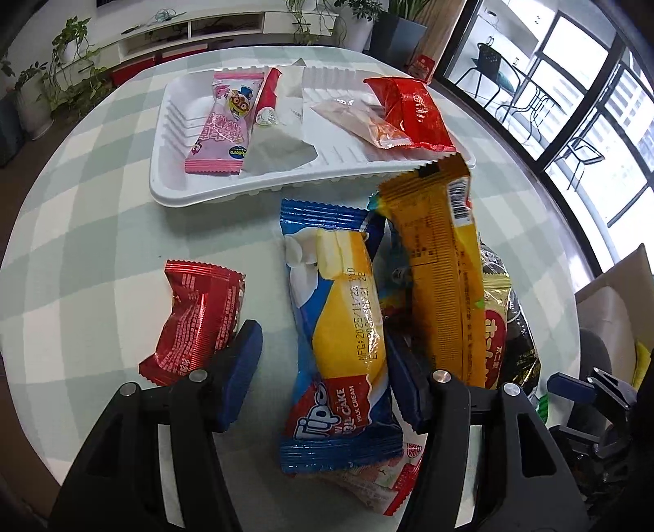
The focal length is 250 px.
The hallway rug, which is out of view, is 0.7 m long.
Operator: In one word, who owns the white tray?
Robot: Unknown
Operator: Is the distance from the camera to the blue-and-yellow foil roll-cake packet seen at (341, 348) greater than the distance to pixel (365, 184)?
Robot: No.
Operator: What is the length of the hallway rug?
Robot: The hallway rug is 0.7 m long.
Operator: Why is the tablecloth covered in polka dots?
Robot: It isn't; it has a checked pattern.
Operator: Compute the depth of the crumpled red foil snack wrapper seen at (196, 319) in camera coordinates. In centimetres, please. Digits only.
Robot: 12.0
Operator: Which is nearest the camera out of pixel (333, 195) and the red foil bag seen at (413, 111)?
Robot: pixel (333, 195)
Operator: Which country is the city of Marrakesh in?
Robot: Morocco
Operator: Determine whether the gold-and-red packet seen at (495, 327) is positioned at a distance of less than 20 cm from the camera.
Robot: Yes.
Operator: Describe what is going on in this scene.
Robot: A round table with a checked cloth holds a white tray and a number of colourful snack packets. Black gripper jaws reach in from the bottom edge, around a group of packets. Potted plants and a white cabinet stand in the background, with large windows on the right.
